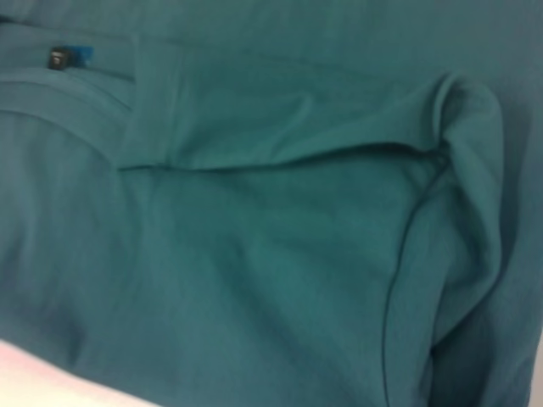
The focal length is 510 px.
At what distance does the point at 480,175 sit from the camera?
0.224 metres

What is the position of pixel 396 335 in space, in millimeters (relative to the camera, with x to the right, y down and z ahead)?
(49, 53, 210)

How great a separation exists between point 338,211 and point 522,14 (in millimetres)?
136

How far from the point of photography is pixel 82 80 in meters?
0.324

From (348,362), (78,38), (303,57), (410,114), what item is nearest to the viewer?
(348,362)

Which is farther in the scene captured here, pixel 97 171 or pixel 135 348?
pixel 97 171

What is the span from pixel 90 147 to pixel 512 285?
0.768 feet

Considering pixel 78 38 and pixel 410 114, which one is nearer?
pixel 410 114

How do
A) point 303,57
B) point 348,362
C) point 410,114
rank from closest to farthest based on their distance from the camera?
point 348,362, point 410,114, point 303,57

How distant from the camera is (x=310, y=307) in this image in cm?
22.5

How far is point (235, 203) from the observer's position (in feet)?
0.854

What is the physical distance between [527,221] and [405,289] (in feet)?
0.193

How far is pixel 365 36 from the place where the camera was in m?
0.278

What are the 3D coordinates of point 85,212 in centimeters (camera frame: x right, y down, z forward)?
(-10.6, 0.4, 28.6)

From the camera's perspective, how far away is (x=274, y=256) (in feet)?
0.792

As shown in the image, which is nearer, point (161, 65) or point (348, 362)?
point (348, 362)

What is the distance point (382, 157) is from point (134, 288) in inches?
5.46

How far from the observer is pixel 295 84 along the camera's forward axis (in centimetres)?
27.8

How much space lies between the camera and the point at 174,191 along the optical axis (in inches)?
10.81

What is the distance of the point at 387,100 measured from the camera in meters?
0.257

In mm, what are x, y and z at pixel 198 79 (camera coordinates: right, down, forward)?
(-45, -73, 298)

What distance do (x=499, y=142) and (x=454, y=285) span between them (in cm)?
6.6

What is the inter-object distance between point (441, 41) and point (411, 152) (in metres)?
0.067
